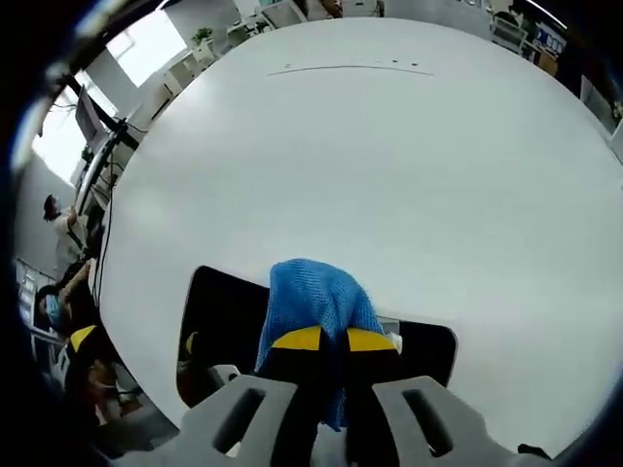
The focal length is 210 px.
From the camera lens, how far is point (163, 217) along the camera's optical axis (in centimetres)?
19.9

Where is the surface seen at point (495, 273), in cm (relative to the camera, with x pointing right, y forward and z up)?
(13.5, 11.4, -2.9)

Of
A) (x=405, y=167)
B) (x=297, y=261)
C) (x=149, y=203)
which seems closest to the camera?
(x=297, y=261)

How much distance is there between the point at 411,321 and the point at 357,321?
4.1 centimetres

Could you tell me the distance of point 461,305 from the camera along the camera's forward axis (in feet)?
0.371

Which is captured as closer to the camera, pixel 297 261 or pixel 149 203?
pixel 297 261

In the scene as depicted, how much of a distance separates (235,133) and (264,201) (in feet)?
0.411

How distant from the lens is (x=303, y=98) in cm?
21.8

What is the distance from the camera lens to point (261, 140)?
0.202 metres

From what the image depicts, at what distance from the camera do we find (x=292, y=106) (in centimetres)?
21.5

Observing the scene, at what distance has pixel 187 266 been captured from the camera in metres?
0.166

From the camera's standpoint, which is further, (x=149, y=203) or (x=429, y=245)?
(x=149, y=203)

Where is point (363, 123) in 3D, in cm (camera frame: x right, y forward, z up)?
(4.3, 18.4, 11.6)

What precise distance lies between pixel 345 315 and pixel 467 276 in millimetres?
96

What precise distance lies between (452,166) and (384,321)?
5.68 inches

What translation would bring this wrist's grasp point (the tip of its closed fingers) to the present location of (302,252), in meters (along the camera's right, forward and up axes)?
(-0.025, 0.022, 0.044)

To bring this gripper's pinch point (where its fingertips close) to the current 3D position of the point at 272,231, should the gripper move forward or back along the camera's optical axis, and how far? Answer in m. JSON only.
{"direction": "forward", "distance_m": 0.033}

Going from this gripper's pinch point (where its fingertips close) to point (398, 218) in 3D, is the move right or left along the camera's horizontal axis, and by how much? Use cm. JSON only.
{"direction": "right", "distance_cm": 4.6}

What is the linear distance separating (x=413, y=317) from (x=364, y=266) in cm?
4.9

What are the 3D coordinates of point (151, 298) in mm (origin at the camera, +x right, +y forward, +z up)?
(-193, 165, -70)

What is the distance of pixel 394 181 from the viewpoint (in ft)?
0.508

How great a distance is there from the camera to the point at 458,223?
0.437 ft

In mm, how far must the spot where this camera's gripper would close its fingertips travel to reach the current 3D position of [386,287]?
39

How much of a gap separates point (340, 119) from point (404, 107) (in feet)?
0.254

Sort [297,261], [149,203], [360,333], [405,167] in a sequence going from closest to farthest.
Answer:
[360,333] → [297,261] → [405,167] → [149,203]

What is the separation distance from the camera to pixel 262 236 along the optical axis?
0.160m
